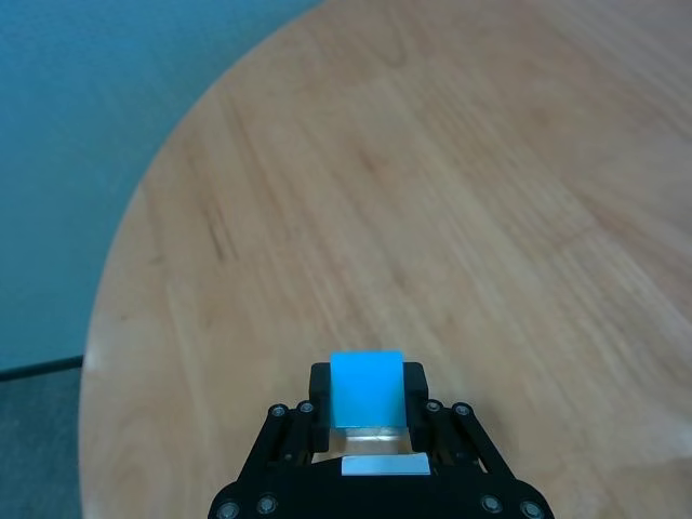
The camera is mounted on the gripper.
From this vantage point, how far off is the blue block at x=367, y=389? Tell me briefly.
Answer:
About 16.4 cm from the camera.
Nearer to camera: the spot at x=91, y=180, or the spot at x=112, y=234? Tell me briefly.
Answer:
The spot at x=91, y=180, by the look of it.
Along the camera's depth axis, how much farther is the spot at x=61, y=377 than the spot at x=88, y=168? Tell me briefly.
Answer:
Around 52.5 cm deeper.
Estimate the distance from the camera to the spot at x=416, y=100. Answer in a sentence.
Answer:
The camera is 28.2 cm from the spot at x=416, y=100.
